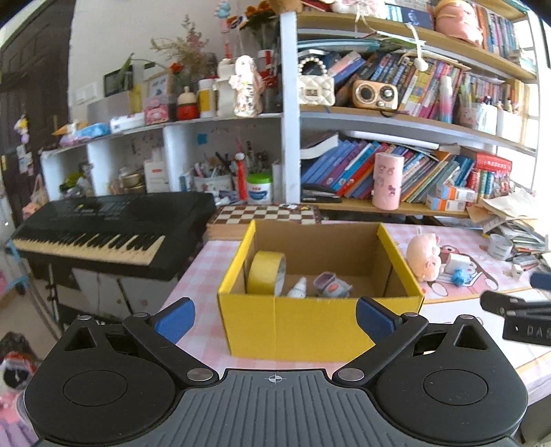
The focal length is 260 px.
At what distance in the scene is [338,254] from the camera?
0.46 meters

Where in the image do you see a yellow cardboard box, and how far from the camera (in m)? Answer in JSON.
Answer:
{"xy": [320, 323], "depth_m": 0.271}

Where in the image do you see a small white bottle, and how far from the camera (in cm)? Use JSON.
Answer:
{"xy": [297, 288], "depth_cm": 41.1}

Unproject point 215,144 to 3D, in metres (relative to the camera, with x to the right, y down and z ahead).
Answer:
(-0.240, -0.363, 0.944)

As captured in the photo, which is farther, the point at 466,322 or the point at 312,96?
the point at 312,96

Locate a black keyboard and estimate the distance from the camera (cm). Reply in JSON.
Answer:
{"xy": [103, 226], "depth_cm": 64.8}

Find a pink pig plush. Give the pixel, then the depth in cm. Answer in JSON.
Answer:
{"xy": [423, 256], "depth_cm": 44.4}

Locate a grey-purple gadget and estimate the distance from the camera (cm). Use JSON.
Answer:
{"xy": [332, 287], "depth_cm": 38.2}

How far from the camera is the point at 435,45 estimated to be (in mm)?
498

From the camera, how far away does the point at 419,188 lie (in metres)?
0.73

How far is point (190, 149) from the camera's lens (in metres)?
0.91

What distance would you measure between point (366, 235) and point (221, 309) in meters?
0.28

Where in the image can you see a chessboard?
[265, 214]

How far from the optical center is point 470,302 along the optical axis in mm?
381

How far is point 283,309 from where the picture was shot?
266mm

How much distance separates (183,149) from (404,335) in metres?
0.94

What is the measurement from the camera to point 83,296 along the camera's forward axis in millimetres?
1086

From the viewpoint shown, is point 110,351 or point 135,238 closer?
point 110,351

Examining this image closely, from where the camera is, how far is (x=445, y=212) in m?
0.70

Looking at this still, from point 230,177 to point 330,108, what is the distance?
42.3 centimetres

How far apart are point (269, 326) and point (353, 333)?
98mm

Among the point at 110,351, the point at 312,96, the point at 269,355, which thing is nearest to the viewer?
the point at 110,351

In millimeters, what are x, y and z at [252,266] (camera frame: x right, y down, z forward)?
(-37, 46, 388)
